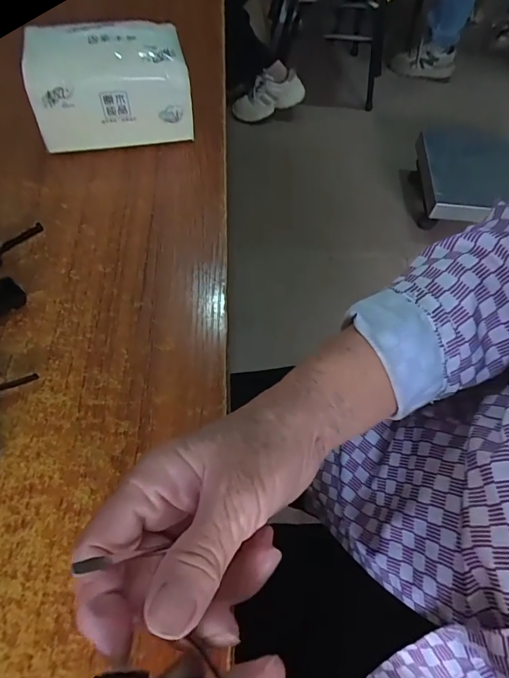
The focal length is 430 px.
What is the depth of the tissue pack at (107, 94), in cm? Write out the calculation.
Edge pixels: (23, 84), (190, 84)
Actual size: about 15.2 cm
Size in pixels = 190 - 23 = 167 px
Distance = focal length * actual size / size in pixels = 430 * 15.2 / 167 = 39.1 cm
